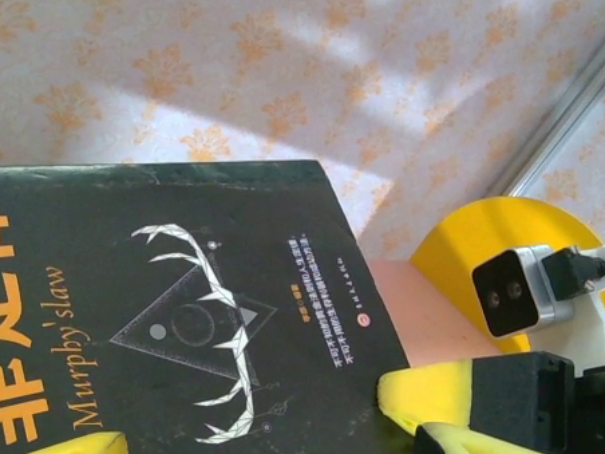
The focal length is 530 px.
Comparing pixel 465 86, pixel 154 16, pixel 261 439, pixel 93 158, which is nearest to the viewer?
pixel 261 439

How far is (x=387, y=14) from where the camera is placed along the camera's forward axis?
561 millimetres

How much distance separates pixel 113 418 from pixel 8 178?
3.65 inches

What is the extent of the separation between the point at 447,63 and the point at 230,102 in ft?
0.891

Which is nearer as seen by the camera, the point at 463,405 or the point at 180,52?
the point at 463,405

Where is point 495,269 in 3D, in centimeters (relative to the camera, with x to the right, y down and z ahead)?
(10.3, 2.3, 28.6)

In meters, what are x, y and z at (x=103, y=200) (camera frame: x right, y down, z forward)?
(-0.076, -0.010, 0.198)

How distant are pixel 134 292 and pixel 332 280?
0.090m

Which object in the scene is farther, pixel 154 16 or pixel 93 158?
pixel 93 158

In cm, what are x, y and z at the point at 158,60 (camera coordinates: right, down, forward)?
(-13.1, -15.0, 47.7)

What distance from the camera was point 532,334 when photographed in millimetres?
282

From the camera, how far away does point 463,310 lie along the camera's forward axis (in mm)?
511

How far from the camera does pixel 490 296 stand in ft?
0.956

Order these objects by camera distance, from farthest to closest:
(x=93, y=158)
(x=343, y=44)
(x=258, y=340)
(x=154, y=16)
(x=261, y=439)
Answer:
1. (x=343, y=44)
2. (x=93, y=158)
3. (x=154, y=16)
4. (x=258, y=340)
5. (x=261, y=439)

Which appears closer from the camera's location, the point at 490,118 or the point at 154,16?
the point at 154,16

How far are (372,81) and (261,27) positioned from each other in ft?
0.514

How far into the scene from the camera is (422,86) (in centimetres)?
64.5

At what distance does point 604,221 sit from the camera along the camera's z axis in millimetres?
733

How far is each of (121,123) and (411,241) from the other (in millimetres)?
497

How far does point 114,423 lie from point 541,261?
216 millimetres

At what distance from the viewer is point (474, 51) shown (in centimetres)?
64.9

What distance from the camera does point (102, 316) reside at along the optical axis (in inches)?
6.88

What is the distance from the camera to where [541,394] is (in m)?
0.225
